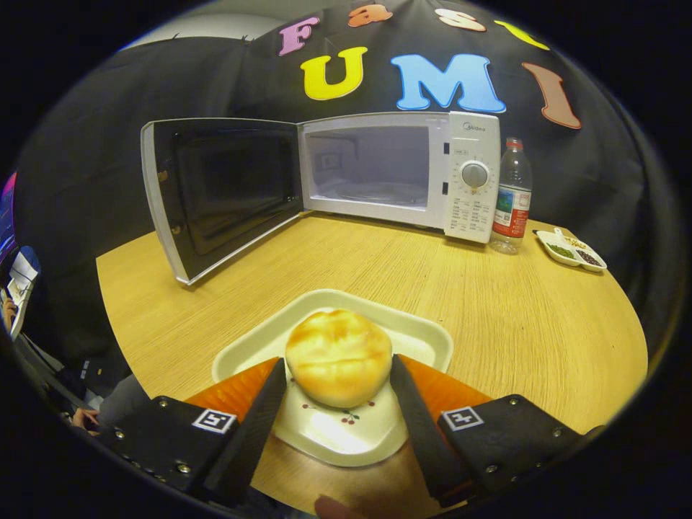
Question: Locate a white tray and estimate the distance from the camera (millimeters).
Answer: (427, 333), 185mm

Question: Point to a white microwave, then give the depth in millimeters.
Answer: (470, 180), 297mm

